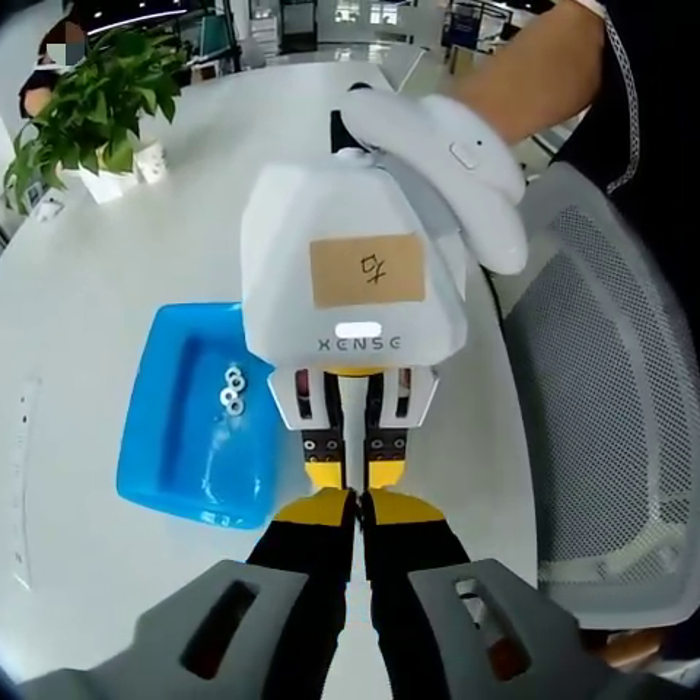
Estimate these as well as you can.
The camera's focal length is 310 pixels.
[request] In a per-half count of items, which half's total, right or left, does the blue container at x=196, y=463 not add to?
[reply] Right.
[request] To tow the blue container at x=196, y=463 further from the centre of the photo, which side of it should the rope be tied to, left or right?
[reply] Left.
